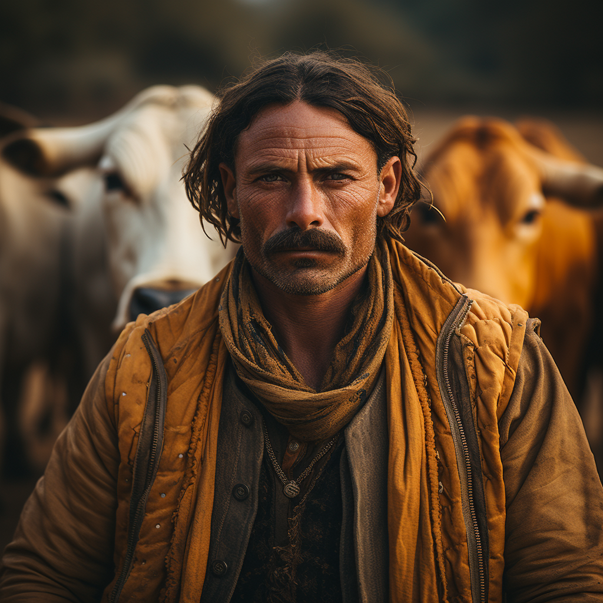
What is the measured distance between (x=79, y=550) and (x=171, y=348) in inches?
22.9

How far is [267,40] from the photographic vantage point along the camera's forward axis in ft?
44.3

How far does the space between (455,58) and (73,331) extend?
36.7 ft

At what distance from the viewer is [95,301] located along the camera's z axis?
155 inches

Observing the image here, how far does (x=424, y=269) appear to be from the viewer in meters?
1.77

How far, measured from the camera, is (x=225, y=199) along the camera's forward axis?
6.76ft

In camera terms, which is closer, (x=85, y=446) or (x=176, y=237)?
(x=85, y=446)

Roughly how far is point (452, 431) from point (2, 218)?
3558 millimetres

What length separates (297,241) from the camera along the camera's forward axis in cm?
167

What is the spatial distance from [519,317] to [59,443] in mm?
1310

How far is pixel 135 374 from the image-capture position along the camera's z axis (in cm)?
168

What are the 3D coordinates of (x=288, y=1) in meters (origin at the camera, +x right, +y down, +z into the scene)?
(-0.28, -6.42, 13.48)

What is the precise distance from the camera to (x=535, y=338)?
1631mm

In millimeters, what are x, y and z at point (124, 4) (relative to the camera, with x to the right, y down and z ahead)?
(-3841, -6448, 13672)

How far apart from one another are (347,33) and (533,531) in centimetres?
1322

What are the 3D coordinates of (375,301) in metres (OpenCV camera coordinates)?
(0.20, 0.00, 1.74)

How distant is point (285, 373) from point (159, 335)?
377 mm

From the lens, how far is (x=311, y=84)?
1.74 metres

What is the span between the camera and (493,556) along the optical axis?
1.49 m

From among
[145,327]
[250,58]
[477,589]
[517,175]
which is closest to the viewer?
[477,589]

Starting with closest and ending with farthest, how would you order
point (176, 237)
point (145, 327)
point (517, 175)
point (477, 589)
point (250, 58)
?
point (477, 589) → point (145, 327) → point (250, 58) → point (176, 237) → point (517, 175)

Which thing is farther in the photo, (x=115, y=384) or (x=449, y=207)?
(x=449, y=207)

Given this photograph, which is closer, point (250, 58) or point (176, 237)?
point (250, 58)
